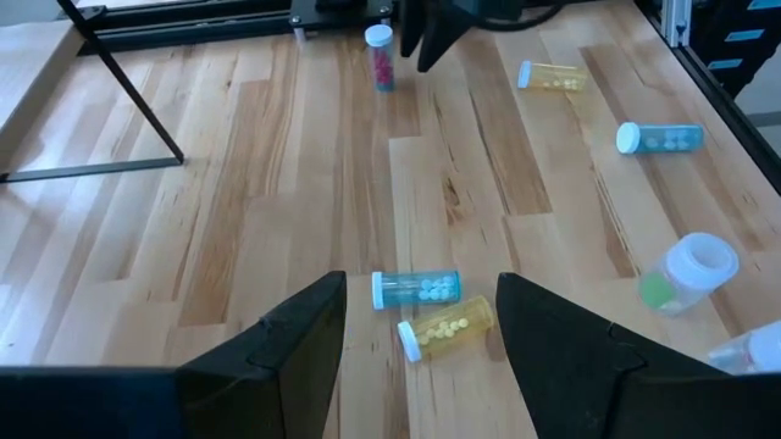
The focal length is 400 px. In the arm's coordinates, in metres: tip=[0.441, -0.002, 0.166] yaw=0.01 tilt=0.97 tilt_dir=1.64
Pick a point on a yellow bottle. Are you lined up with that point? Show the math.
Yellow bottle: at (441, 329)
Spot straight below the gripper: (435, 409)
Gap right in the picture ~ 0.007 m
Gap up in the picture ~ 0.049 m
Picture right, in the arm's axes = (cos(yaw), sin(yaw)) = (cos(0.01), sin(0.01)) = (1.000, 0.010)
Picture up, in the arm's axes = (-sin(yaw), cos(yaw)) = (-0.010, 1.000)
Move = gap right * picture right + gap up * picture up = 0.007 * (1.000, 0.010) + 0.049 * (-0.010, 1.000) = (0.007, 0.049) m
Goal = tip + move = (0.441, -0.002) + (0.007, 0.049) = (0.448, 0.047) m
Distance to move = sqrt(0.007**2 + 0.049**2) = 0.049 m
Lined up (within 0.02 m)? 0.049 >= 0.02, so no
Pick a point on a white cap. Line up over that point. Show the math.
White cap: at (627, 135)
Spot straight below the gripper: (435, 409)
Gap right in the picture ~ 0.181 m
Gap up in the picture ~ 0.210 m
Picture right, in the arm's axes = (cos(yaw), sin(yaw)) = (cos(0.01), sin(0.01)) = (1.000, 0.010)
Picture up, in the arm's axes = (-sin(yaw), cos(yaw)) = (-0.010, 1.000)
Move = gap right * picture right + gap up * picture up = 0.181 * (1.000, 0.010) + 0.210 * (-0.010, 1.000) = (0.179, 0.212) m
Goal = tip + move = (0.441, -0.002) + (0.179, 0.212) = (0.620, 0.210) m
Distance to move = sqrt(0.179**2 + 0.212**2) = 0.277 m
Lined up already (within 0.02 m)? 0.277 >= 0.02, so no
